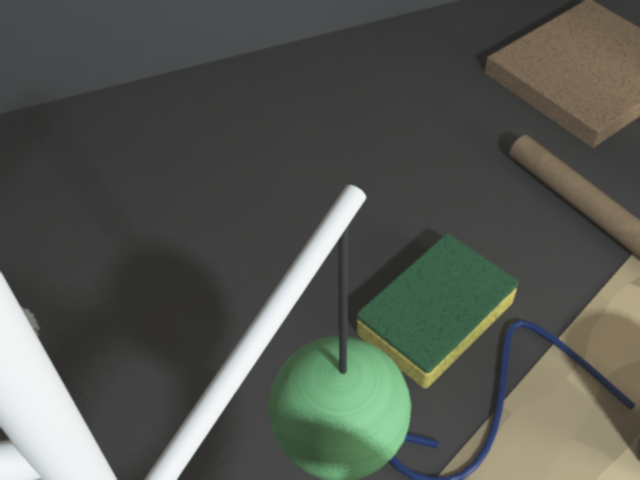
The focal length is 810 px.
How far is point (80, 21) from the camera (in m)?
0.774
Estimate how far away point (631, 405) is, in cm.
59.4
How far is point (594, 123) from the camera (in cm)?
76.0
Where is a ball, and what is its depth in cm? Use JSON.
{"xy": [339, 409], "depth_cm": 34.8}
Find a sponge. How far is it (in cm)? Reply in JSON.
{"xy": [436, 309], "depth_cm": 62.4}
